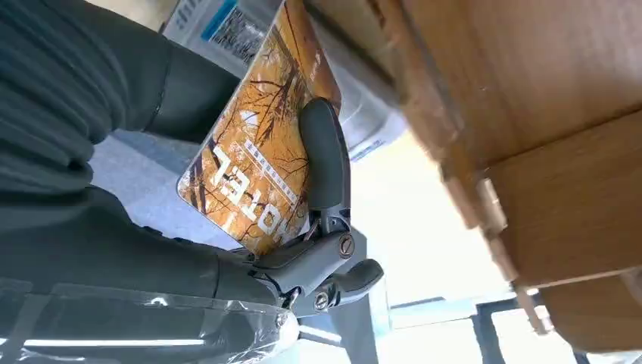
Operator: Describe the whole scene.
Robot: A dark robotic hand with jointed fingers holds an orange patterned card with white lettering. Brown wooden surfaces fill the right side of the view, and a pale box-like object with a printed code is behind the card. Bright light comes in near the bottom, and clear plastic wraps part of the robot at the lower left.
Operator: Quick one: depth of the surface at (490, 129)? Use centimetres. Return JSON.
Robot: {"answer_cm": 12.9}
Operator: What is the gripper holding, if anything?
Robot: The gripper is holding a printed card with bare branches and white lettering on it.
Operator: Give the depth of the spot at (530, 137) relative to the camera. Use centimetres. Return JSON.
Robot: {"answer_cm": 12.7}
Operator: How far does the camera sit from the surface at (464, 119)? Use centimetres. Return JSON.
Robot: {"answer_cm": 12.9}
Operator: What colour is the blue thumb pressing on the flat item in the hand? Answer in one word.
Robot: Black
